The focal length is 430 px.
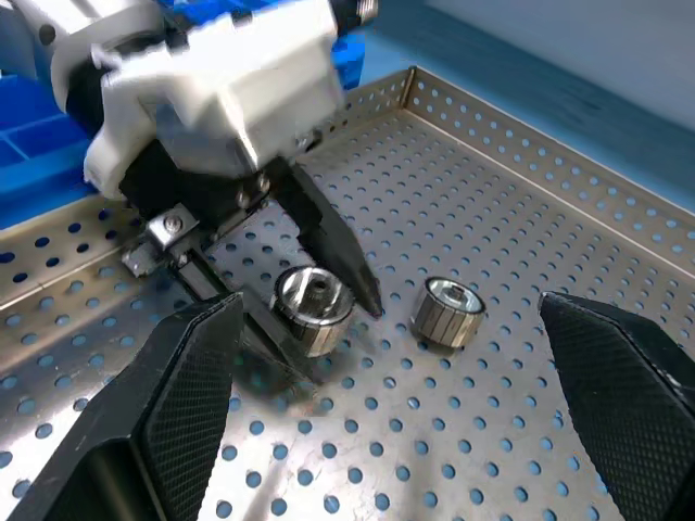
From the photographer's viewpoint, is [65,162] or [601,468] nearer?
[601,468]

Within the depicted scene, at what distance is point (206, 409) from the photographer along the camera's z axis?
7.8cm

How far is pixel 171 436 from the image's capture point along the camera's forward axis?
6.4 cm

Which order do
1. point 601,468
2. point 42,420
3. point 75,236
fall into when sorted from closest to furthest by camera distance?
point 601,468
point 42,420
point 75,236

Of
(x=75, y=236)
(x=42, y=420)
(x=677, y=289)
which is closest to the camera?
(x=42, y=420)

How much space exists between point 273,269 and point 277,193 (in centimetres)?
6.7

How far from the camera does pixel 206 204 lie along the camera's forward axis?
149 millimetres

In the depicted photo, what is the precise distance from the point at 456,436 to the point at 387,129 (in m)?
0.260

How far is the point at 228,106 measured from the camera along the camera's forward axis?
0.089 metres

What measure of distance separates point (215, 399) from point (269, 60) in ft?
0.235

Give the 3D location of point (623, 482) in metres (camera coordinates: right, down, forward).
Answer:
(0.047, 0.037, 0.070)

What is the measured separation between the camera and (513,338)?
0.805 ft

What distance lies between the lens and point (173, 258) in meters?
0.152

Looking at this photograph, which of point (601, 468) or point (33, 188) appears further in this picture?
point (33, 188)

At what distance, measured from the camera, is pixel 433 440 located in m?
0.199

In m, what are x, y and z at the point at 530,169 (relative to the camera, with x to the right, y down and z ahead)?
(0.159, -0.074, 0.353)

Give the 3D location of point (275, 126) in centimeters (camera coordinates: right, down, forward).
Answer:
(-1.5, -3.1, 9.9)

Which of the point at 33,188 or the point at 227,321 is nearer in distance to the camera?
the point at 227,321

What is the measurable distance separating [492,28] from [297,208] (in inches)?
19.87

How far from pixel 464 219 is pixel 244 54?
24.3 cm

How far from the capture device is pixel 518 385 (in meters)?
0.225

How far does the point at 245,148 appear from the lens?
0.313ft
